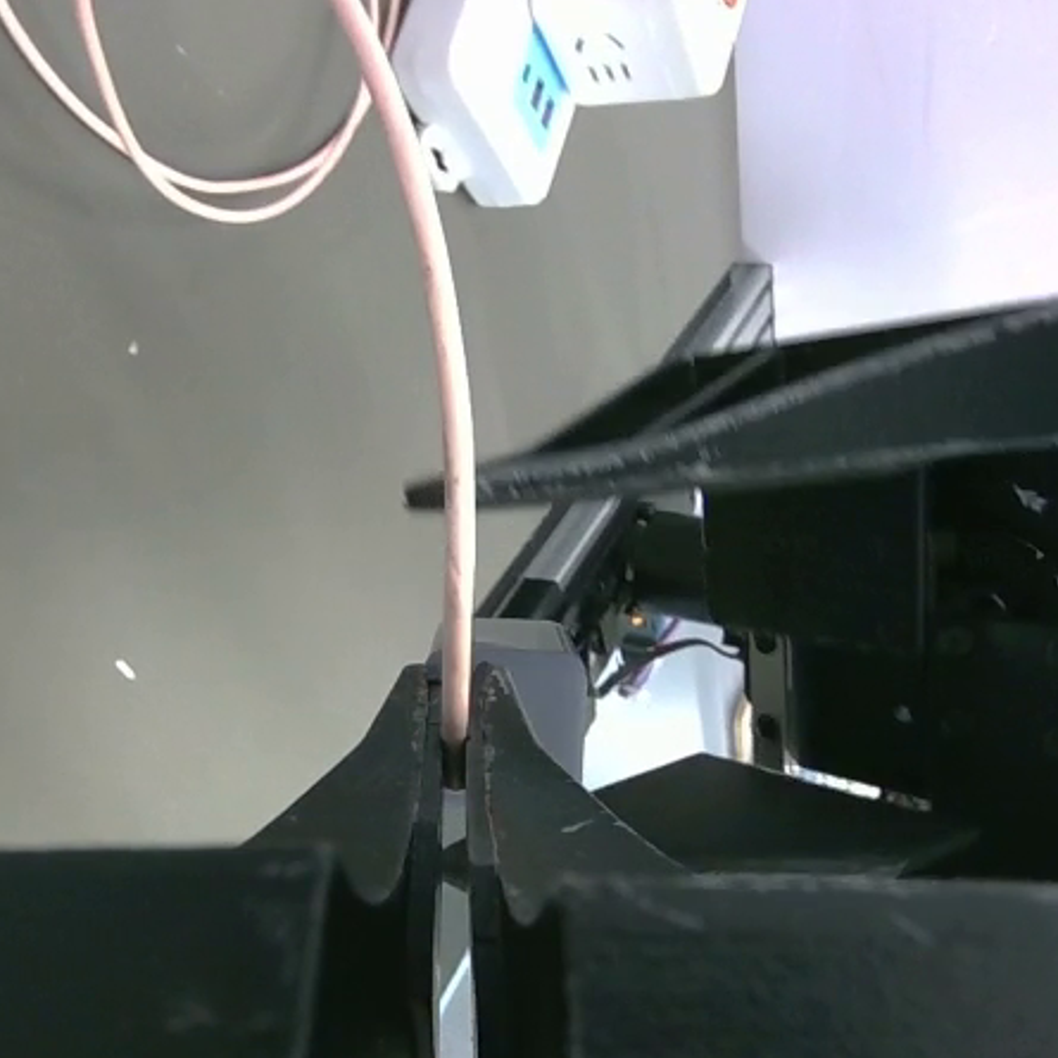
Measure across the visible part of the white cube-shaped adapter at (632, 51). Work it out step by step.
True size ≈ 6.5 cm
Edge pixels: (552, 51), (731, 51)
Apparent size = 731 - 552 = 179 px
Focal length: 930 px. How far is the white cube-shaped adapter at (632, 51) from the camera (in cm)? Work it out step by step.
Distance from the camera = focal length × true size / apparent size = 930 × 6.5 / 179 = 33.8 cm
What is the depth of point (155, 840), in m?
0.286
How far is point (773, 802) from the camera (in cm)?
17.2
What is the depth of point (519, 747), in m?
0.106
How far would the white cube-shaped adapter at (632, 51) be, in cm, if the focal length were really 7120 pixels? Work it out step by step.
Distance from the camera = focal length × true size / apparent size = 7120 × 6.5 / 179 = 258.5 cm
